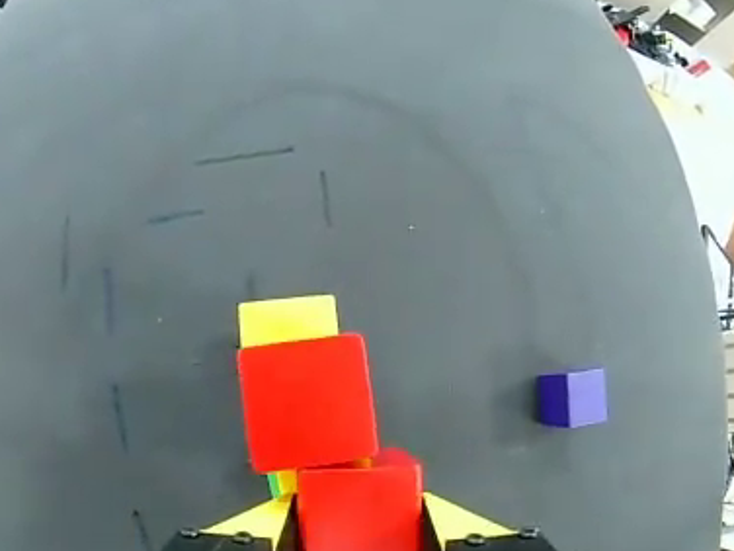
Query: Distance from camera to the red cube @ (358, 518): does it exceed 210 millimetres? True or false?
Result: false
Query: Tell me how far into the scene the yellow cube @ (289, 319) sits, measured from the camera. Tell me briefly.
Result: 124 millimetres or so.
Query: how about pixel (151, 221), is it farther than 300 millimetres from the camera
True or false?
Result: false
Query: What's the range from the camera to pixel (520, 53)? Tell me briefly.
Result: Maybe 300 millimetres.
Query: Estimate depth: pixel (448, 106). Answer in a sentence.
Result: That's 267 millimetres.
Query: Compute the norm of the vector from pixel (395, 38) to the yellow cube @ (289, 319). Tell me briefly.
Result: roughly 256 millimetres
